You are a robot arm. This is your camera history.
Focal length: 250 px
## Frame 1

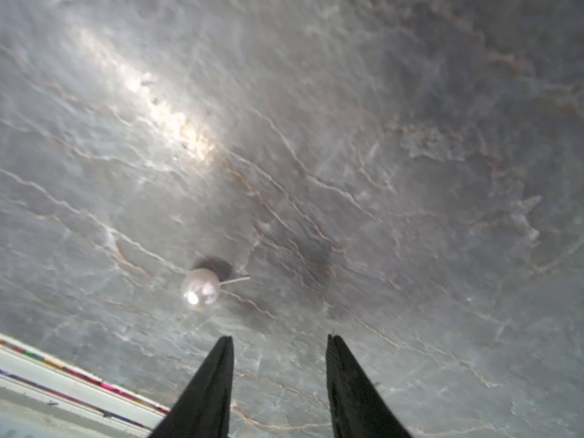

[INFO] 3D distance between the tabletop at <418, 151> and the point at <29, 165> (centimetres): 11.4
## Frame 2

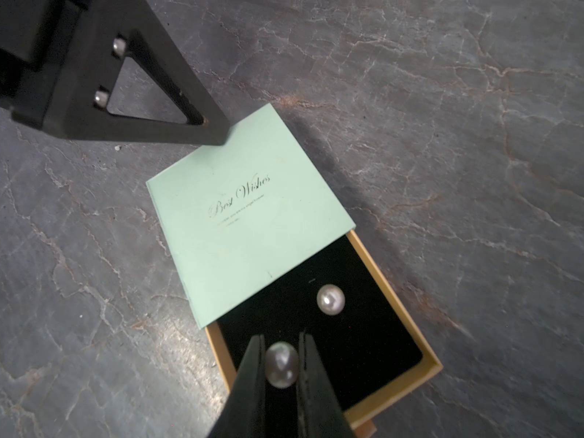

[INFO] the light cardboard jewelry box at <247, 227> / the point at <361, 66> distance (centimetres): 15.0
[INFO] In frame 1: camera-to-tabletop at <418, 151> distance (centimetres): 7.2
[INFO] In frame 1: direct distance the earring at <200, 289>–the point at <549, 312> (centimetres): 14.3
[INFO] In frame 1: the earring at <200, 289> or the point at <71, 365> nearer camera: earring at <200, 289>
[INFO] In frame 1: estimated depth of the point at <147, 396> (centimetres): 13.8
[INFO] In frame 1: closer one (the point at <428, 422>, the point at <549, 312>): point at <549, 312>
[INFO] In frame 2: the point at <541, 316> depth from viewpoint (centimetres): 13.3
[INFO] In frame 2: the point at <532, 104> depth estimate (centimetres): 16.4
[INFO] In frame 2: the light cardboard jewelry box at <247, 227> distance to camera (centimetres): 13.0
